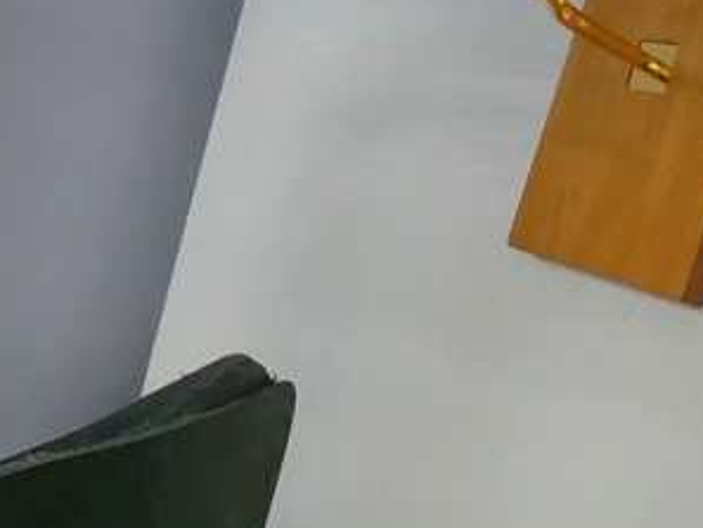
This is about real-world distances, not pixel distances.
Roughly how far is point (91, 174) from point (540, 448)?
0.488 metres

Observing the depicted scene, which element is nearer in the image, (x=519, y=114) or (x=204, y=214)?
(x=519, y=114)

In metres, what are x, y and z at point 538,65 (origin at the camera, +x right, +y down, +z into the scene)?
(0.106, -0.114, 0.575)

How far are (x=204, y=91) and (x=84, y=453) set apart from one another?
0.830 m

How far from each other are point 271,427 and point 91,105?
0.752 meters

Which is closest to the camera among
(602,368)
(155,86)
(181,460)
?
(181,460)

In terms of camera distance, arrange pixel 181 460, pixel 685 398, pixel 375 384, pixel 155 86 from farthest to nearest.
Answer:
1. pixel 155 86
2. pixel 375 384
3. pixel 685 398
4. pixel 181 460

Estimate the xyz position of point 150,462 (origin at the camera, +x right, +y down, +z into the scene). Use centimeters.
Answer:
(-2.0, 2.0, 11.2)

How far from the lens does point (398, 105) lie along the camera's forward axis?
671 millimetres

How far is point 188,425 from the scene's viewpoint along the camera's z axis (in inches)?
4.74

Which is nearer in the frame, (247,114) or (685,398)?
(685,398)

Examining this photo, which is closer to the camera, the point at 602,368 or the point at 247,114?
the point at 602,368

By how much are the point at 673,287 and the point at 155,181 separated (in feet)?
1.798

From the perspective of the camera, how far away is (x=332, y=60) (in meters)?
0.745

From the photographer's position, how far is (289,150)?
76.1 centimetres

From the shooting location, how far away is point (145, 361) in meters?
0.915

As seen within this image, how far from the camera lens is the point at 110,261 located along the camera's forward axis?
886 millimetres

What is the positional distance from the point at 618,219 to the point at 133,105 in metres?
0.510

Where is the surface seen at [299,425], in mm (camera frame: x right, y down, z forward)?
(-30, 103, 684)

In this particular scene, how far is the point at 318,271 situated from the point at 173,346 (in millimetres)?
177

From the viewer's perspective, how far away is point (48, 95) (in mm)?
844

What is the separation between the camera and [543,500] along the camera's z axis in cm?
50.8

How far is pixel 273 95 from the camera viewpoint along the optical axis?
797mm
